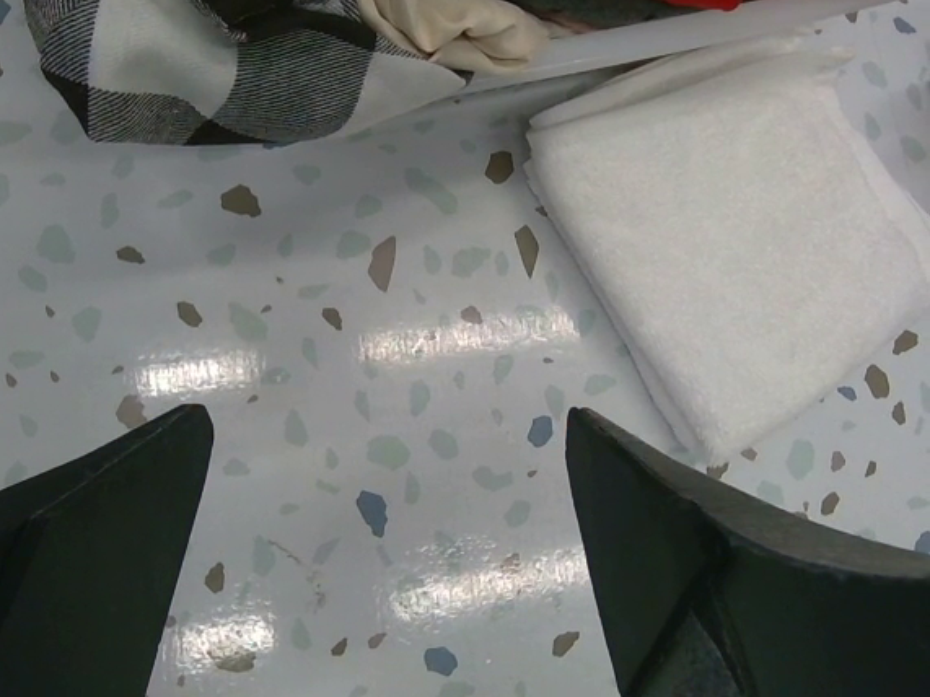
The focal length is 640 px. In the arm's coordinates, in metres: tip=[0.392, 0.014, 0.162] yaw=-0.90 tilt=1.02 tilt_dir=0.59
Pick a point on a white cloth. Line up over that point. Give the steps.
White cloth: at (748, 245)
Spot straight below the gripper: (353, 423)
Gap right in the image ~ 0.189 m
Gap up in the image ~ 0.086 m
Image right, in the arm's axes = (cos(yaw), sin(yaw)) = (cos(-0.90), sin(-0.90)) = (0.622, -0.783)
Image up, in the arm's axes = (-sin(yaw), cos(yaw)) = (0.783, 0.622)
Move = gap right * image right + gap up * image up = 0.189 * (0.622, -0.783) + 0.086 * (0.783, 0.622) = (0.185, -0.094) m
Goal = tip + move = (0.392, 0.014) + (0.185, -0.094) = (0.577, -0.080) m
Length of the move = sqrt(0.185**2 + (-0.094)**2) = 0.208 m
Lined up before the move (within 0.02 m)? 0.208 >= 0.02, so no
